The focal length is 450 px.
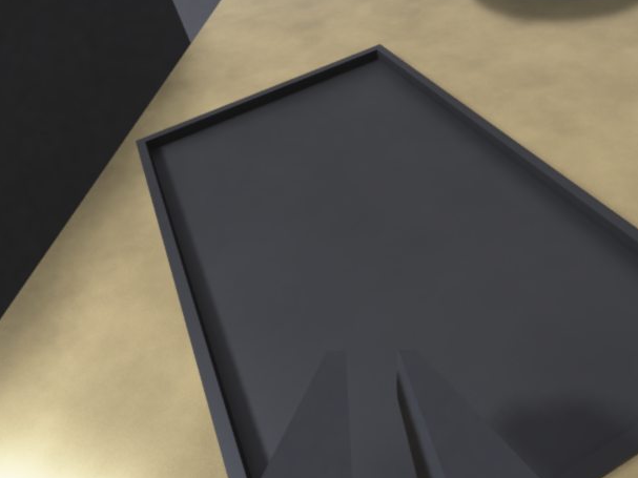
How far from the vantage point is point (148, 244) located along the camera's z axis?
273mm

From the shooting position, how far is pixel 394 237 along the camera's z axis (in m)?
0.233

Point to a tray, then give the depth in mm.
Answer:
(425, 263), 219 mm

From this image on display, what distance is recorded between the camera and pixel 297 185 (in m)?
0.277

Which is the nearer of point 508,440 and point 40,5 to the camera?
point 508,440

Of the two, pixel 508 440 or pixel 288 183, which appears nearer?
pixel 508 440

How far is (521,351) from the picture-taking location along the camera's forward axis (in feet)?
0.588

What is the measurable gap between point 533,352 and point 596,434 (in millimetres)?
36

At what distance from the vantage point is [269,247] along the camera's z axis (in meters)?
0.247

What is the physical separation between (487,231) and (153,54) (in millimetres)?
907

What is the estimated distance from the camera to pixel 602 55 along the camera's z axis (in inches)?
12.22

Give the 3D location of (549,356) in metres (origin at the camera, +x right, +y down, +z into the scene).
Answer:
(0.093, 0.048, 0.176)

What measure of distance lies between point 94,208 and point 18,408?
13.6 centimetres

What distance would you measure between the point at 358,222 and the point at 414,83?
0.446ft

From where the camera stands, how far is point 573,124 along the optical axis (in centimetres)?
26.8

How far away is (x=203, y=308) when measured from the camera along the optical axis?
228mm

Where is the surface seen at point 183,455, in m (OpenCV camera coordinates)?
(-0.055, 0.088, 0.184)

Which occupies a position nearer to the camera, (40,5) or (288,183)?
(288,183)
